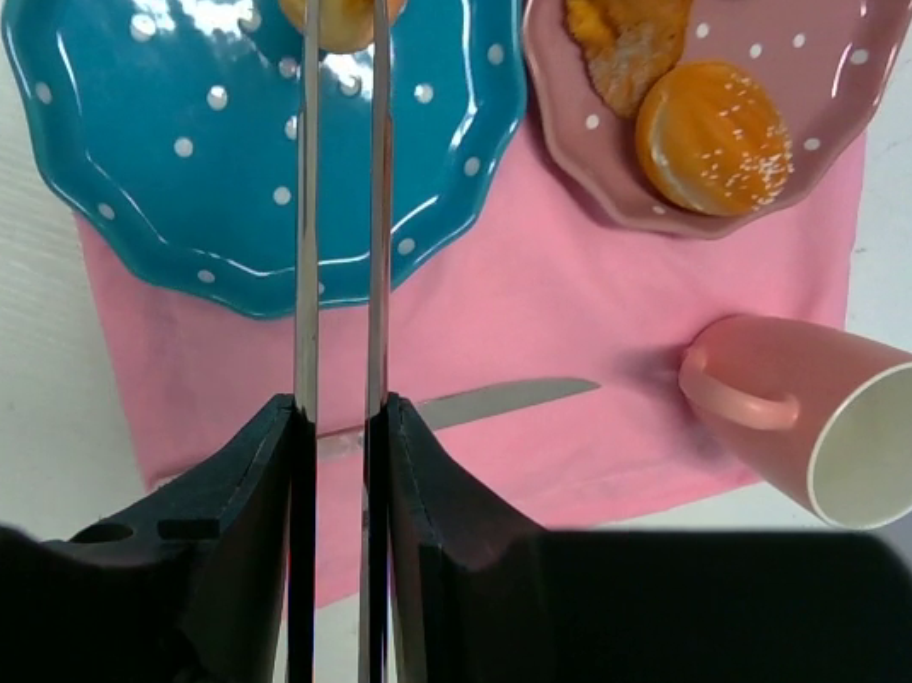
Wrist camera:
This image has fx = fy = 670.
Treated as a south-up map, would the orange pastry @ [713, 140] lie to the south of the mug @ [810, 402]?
Yes
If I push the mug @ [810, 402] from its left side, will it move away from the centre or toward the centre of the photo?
Away from the centre
